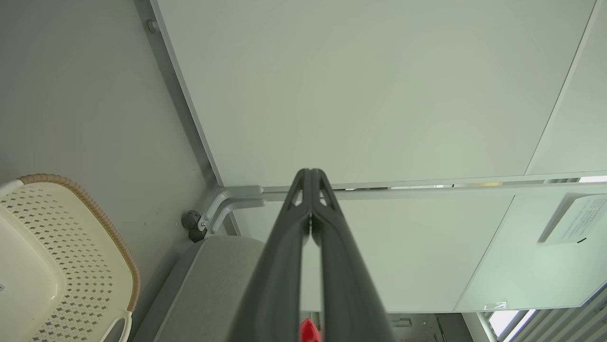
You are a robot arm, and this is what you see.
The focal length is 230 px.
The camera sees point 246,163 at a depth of 0.871m.
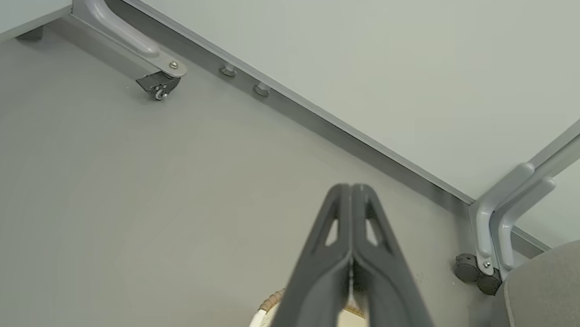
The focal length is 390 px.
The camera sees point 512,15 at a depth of 0.646m.
